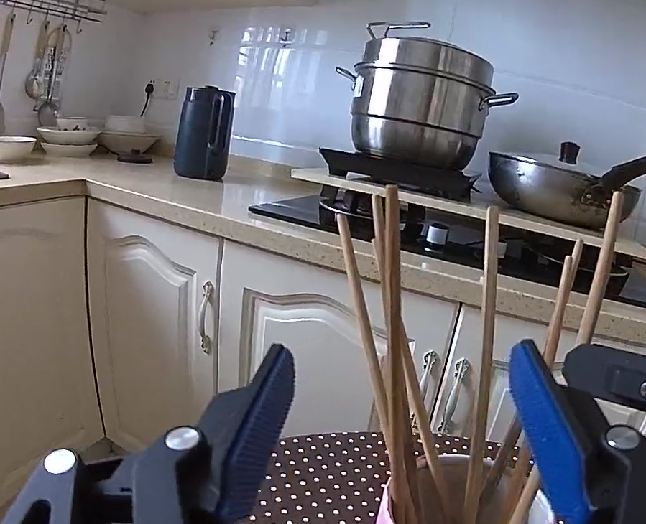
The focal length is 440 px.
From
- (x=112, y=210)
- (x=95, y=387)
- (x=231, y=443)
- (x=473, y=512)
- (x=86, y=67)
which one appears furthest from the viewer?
(x=86, y=67)

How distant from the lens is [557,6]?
0.896 metres

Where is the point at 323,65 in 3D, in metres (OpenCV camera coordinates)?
(-0.013, -0.575, 1.216)

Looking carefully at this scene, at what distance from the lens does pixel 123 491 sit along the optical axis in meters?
0.074

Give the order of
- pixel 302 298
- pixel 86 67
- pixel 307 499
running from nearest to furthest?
pixel 307 499 < pixel 302 298 < pixel 86 67

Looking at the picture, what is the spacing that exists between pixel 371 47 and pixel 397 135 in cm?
19.4

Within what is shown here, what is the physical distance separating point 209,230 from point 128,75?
1.108 meters

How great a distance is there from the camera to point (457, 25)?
40.38 inches

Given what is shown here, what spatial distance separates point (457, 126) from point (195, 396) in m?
0.754

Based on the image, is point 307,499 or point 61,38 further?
point 61,38

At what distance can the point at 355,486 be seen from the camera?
12.30 inches

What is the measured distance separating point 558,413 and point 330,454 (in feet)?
0.995

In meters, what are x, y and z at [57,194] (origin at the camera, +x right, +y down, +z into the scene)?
(-0.567, -0.129, 0.806)

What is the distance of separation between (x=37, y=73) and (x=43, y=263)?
29.36 inches

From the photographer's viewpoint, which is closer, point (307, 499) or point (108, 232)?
point (307, 499)

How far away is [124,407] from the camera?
1.015 meters

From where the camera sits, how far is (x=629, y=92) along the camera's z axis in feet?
2.845

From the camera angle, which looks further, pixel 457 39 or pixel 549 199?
pixel 457 39

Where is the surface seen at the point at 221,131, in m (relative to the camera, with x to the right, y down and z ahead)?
(-0.261, -0.319, 1.056)

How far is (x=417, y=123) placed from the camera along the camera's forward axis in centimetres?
77.0

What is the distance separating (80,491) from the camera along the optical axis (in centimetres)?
6.8

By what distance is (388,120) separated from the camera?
785mm

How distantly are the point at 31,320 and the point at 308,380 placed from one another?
62.3 cm
